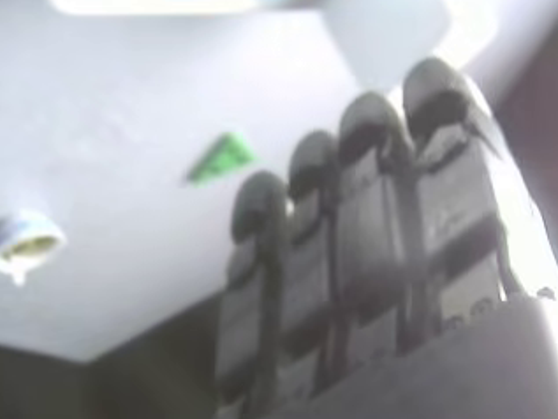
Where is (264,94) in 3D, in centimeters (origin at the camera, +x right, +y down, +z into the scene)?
(-0.9, -7.6, 40.3)

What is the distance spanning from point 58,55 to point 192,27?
0.225ft

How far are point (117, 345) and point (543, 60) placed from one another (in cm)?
60.7

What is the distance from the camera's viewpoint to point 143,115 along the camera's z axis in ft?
1.120

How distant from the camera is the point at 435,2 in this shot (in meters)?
0.247

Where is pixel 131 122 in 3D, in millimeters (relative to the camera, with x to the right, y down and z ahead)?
(-83, -48, 339)

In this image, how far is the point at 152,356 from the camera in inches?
29.04

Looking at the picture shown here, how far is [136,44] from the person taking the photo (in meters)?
0.290

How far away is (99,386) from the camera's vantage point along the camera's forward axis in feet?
2.262

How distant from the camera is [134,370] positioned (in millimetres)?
720

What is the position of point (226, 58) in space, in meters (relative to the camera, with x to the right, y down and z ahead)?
(-0.030, -0.083, 0.343)

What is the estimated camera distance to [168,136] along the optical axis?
37.6 cm

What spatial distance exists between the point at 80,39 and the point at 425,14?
147mm

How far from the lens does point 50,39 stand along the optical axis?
25.7 cm

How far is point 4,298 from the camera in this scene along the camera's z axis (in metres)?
0.432
